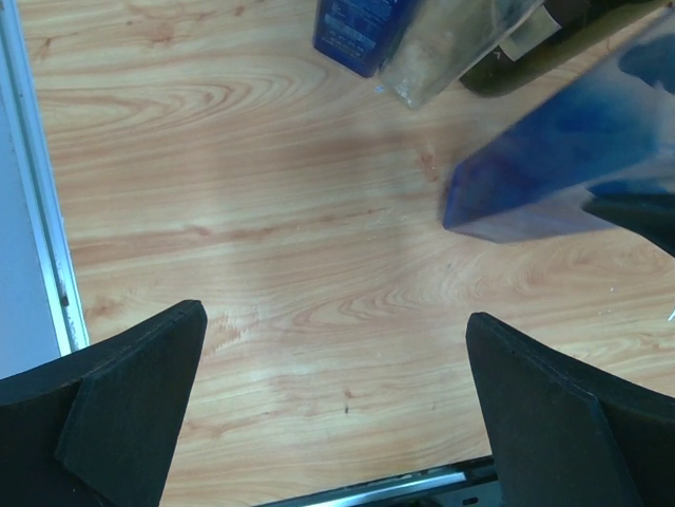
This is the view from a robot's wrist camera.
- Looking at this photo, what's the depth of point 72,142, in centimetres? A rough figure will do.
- The camera is 38 centimetres from point 72,142.
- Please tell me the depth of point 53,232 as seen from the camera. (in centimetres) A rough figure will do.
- Point 53,232 sits about 39 centimetres away.
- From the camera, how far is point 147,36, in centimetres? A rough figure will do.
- Around 38 centimetres.
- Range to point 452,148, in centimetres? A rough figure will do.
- Depth: 42 centimetres.
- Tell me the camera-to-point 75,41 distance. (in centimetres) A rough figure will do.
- About 38 centimetres from the camera.
